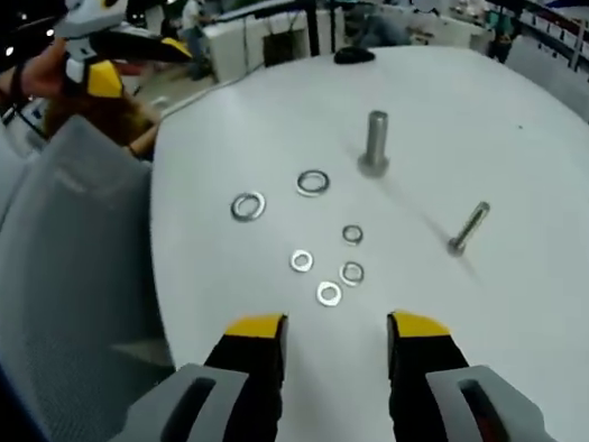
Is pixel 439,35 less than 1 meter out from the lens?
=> No
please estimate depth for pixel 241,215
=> Looks like 0.225 meters.
